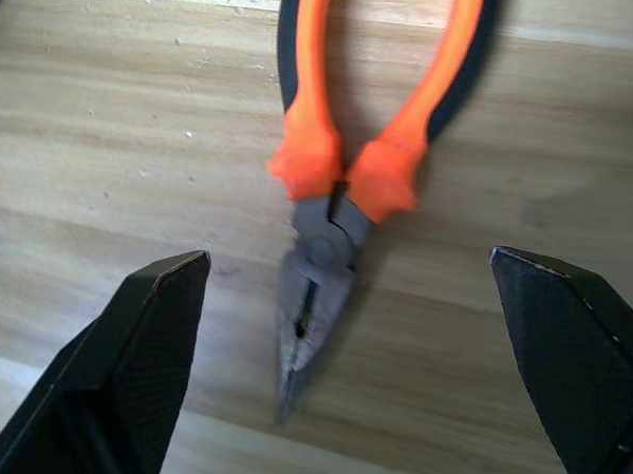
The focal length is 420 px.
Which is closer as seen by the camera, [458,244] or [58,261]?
[458,244]

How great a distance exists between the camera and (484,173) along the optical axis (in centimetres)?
11.9

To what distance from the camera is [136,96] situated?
0.450 feet

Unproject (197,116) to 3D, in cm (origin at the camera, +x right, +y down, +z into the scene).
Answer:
(-3.8, -3.9, 13.4)

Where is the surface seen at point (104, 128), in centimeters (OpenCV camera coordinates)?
(-7.2, -3.7, 14.0)

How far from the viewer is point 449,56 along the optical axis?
10.7cm

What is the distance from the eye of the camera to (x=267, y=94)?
0.13m

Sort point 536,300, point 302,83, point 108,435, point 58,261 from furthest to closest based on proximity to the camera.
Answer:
point 58,261 > point 302,83 > point 536,300 > point 108,435

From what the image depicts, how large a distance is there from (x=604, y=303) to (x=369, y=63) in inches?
3.46

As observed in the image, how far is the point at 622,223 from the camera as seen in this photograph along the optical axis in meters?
0.11

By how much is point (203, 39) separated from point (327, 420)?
127 mm

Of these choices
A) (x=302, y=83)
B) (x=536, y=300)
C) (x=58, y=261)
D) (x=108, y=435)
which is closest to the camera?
(x=108, y=435)

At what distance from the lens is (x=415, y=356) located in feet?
0.41

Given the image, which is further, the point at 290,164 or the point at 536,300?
the point at 290,164

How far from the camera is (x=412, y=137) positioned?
0.11 m

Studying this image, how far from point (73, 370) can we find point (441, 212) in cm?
9.8

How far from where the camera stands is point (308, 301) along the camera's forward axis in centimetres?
12.2

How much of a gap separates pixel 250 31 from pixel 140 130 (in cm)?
4.9

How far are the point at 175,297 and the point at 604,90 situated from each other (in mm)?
123

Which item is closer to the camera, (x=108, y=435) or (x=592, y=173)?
(x=108, y=435)

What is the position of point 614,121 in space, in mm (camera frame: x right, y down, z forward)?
(81, -31, 114)

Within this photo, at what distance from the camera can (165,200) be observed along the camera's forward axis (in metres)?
0.14

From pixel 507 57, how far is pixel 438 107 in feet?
0.09
